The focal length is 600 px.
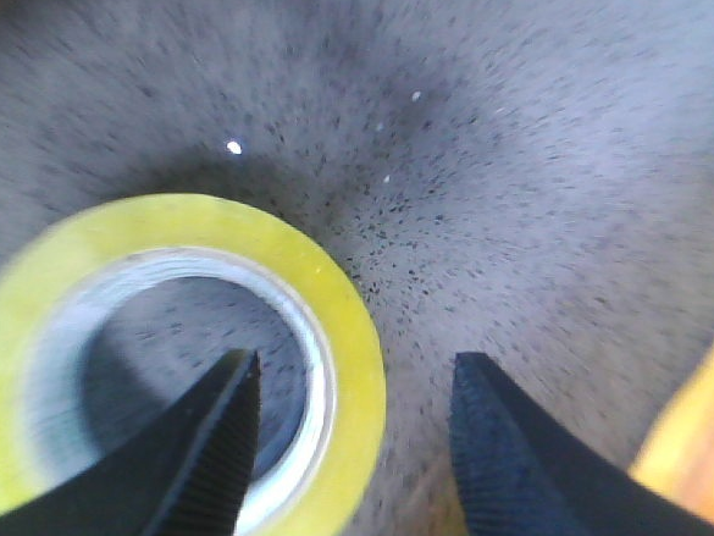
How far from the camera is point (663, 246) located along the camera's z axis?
0.246 metres

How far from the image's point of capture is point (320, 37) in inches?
8.96

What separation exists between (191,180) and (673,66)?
0.208 metres

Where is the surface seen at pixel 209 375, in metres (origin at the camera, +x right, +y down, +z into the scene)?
(-0.024, 0.018, 0.100)

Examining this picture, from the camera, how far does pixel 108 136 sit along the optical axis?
0.685ft

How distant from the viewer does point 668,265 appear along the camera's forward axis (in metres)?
0.245

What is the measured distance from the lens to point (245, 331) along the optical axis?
0.697 feet

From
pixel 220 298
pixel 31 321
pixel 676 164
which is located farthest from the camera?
pixel 676 164

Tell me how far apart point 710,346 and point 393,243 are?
13.5cm

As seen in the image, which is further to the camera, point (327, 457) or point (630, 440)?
point (630, 440)

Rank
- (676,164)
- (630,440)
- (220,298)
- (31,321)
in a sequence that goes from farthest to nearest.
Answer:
1. (676,164)
2. (630,440)
3. (220,298)
4. (31,321)

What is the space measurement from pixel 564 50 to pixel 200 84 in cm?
14.9

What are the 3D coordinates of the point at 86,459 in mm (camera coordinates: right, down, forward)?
(-84, 59, 190)

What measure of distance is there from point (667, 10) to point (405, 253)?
0.532ft

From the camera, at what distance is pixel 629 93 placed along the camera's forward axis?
0.831 feet

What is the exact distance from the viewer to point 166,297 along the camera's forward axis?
20.8 cm

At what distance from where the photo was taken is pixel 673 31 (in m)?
0.261

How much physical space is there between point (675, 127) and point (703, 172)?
0.022m

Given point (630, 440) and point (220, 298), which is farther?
point (630, 440)

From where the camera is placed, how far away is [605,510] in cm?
6.7

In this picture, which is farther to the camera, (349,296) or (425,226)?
(425,226)

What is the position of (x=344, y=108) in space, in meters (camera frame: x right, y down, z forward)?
(-0.005, -0.061, 0.228)

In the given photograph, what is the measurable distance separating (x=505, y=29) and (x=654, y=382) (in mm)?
152
